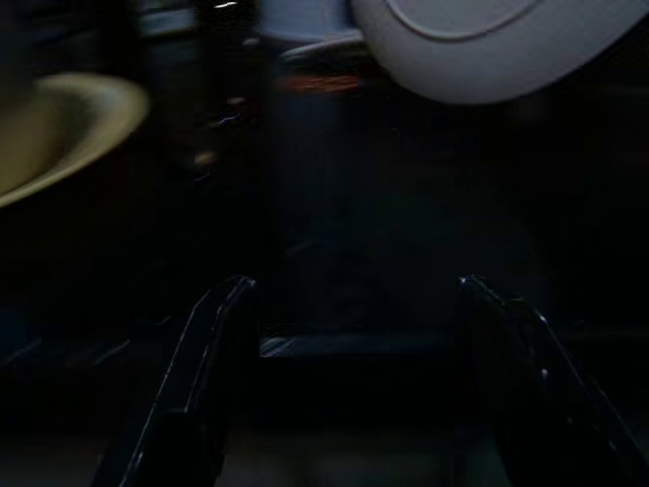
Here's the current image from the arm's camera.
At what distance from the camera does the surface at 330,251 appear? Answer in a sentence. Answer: The surface at 330,251 sits 148mm from the camera.
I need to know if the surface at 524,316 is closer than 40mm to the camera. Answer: nope
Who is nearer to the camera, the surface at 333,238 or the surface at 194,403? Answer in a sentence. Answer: From the camera's viewpoint, the closer of the surface at 333,238 and the surface at 194,403 is the surface at 194,403.
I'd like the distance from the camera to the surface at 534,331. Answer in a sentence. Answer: From the lens, the surface at 534,331 is about 75mm away.
